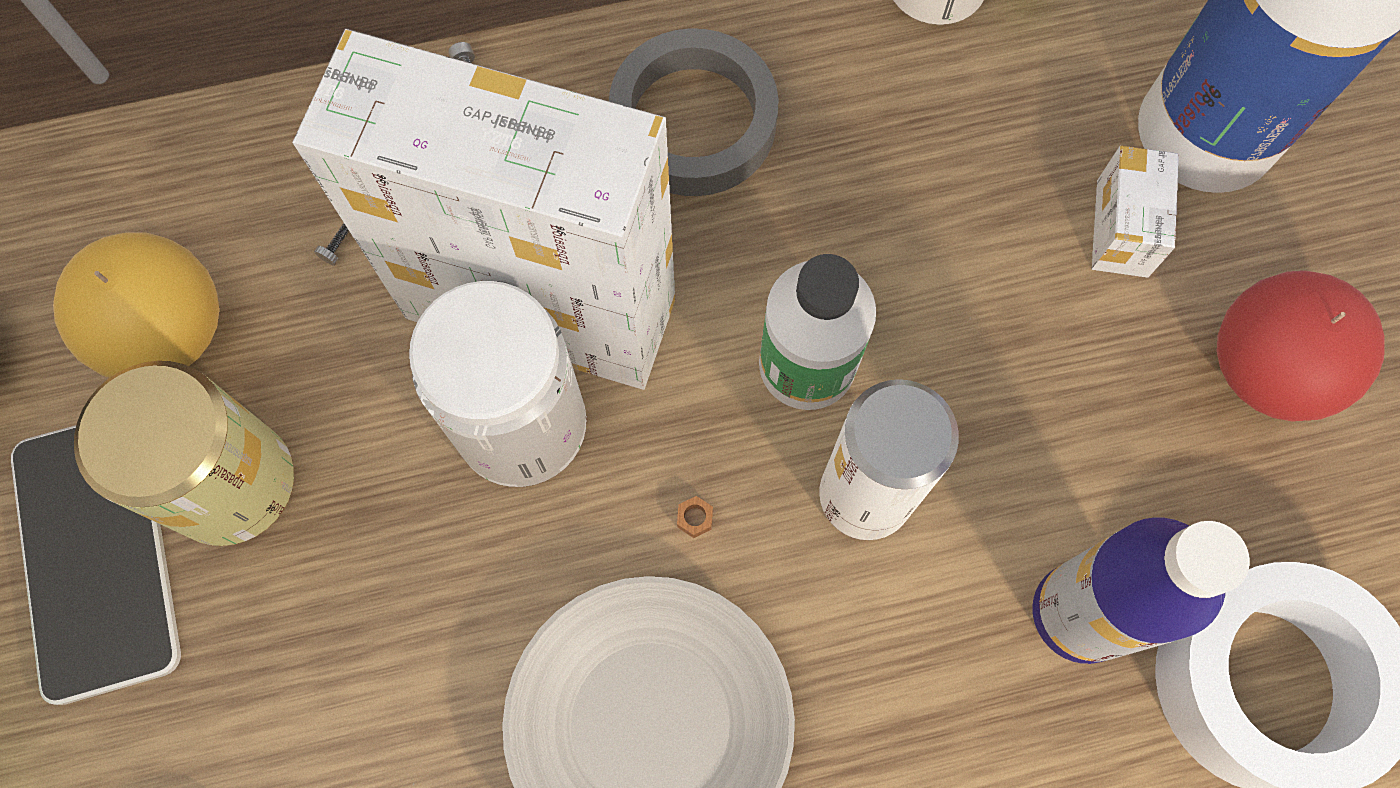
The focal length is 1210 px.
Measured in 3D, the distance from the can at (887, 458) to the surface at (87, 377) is 47 centimeters.
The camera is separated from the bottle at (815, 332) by 61 centimeters.
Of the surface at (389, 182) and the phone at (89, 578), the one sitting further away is the phone at (89, 578).
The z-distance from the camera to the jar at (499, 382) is 57 centimeters.
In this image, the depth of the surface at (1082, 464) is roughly 69 centimeters.
